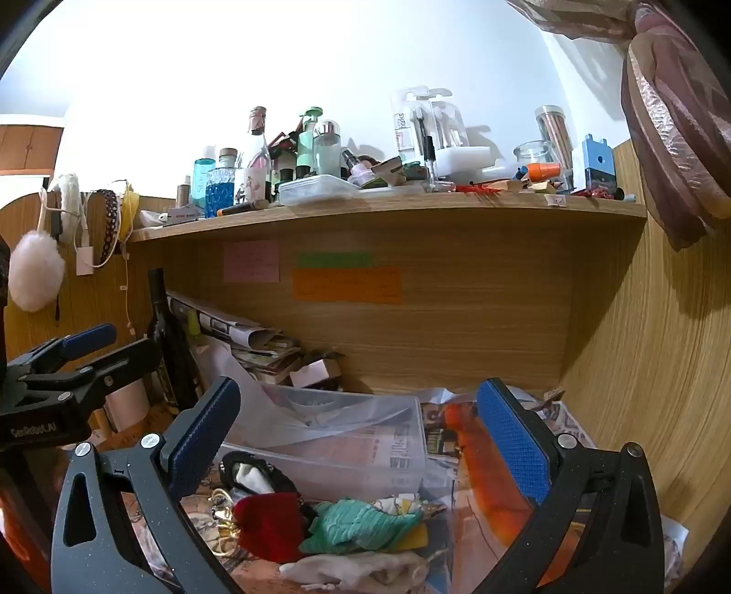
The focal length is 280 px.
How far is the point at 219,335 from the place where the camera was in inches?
17.85

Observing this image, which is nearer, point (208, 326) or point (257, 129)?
point (257, 129)

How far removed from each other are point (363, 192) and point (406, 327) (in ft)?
0.956

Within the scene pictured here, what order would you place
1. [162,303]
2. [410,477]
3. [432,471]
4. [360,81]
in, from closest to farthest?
[410,477], [432,471], [162,303], [360,81]

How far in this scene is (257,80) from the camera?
499mm

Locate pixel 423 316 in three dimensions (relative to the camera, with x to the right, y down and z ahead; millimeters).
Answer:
(113, 25, 486)

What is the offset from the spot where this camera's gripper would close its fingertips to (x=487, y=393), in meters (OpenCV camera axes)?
(0.049, -0.001, -0.032)

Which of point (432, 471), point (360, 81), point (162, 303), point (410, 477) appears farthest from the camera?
point (360, 81)

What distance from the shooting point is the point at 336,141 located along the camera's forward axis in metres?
0.371

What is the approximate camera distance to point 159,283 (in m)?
0.369

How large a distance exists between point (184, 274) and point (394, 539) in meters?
0.631

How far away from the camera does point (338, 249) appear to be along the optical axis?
504mm

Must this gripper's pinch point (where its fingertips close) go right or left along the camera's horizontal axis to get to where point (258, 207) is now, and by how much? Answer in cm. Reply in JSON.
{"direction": "left", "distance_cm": 11.4}

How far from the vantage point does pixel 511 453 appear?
0.073m

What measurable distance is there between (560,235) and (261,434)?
604 millimetres

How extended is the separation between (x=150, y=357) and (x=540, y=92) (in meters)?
0.687

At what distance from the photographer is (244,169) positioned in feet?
1.059

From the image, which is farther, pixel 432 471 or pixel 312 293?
pixel 312 293

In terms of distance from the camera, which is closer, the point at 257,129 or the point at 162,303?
the point at 257,129

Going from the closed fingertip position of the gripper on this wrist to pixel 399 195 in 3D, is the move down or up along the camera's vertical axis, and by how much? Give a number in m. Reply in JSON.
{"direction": "up", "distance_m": 0.138}

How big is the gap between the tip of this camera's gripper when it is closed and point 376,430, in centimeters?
35.1

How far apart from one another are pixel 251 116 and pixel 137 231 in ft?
0.897

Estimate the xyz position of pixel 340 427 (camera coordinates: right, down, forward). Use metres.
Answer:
(-0.031, 0.207, 0.436)

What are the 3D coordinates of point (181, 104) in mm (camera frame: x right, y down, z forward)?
(-539, -603, 566)

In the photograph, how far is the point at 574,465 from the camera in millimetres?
48

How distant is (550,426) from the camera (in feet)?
1.256

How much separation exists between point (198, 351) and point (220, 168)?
0.295 m
